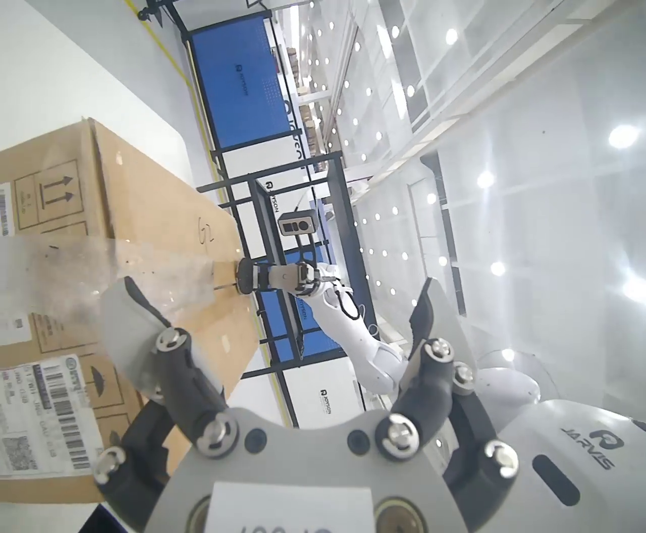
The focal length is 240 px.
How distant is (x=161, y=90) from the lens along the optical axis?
199.7 centimetres

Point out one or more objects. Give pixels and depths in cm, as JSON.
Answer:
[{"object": "box", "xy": [152, 202], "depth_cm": 19.1}]

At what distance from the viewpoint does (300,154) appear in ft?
10.008

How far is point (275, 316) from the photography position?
3.085 m

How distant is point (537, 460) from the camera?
280 millimetres

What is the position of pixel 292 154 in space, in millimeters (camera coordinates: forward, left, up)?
(3043, 202, 1474)

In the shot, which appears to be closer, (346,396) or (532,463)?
(532,463)

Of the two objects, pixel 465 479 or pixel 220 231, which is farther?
pixel 220 231

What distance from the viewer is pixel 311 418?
3.451 meters

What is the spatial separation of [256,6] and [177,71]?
129.5cm

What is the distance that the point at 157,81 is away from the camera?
6.458 ft

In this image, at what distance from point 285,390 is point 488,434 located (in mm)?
3599

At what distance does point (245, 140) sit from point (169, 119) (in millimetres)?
1076

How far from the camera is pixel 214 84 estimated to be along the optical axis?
9.416 ft

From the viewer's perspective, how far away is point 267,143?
3009mm

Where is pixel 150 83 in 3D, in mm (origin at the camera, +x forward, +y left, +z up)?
(1840, 1280, 1521)

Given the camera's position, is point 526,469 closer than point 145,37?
Yes

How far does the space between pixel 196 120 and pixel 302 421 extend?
4.174 meters
